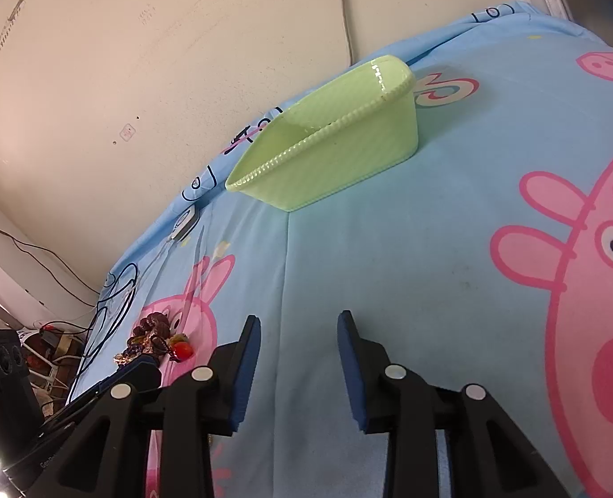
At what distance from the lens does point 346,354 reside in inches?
3.85

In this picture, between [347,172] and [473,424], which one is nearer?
[473,424]

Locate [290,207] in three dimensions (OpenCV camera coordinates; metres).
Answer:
(-0.014, -0.036, 0.230)

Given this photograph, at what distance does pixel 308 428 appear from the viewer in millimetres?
103

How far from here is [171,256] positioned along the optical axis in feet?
1.332

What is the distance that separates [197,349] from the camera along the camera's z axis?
195 mm

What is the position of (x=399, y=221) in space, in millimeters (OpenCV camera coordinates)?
(54, -16, 152)

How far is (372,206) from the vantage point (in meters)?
0.174

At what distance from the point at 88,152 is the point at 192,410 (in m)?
0.602

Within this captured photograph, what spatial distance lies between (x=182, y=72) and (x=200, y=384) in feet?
1.514

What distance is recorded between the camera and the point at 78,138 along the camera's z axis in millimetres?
383

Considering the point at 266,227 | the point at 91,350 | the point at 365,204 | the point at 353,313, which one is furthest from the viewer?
the point at 91,350

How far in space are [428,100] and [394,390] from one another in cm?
25.9

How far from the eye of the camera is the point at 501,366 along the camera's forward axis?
73 mm

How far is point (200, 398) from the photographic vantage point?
0.224ft

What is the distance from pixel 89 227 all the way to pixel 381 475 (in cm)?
74.9

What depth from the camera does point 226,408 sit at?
68mm

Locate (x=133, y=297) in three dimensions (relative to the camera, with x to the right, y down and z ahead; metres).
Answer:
(-0.313, 0.087, 0.420)

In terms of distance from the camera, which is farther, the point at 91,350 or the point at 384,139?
the point at 91,350

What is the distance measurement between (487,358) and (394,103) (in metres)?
0.143

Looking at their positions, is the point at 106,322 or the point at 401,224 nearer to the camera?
the point at 401,224

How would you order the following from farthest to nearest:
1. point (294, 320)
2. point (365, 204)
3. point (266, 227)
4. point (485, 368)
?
point (266, 227) → point (365, 204) → point (294, 320) → point (485, 368)

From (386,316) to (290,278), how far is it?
0.078 meters
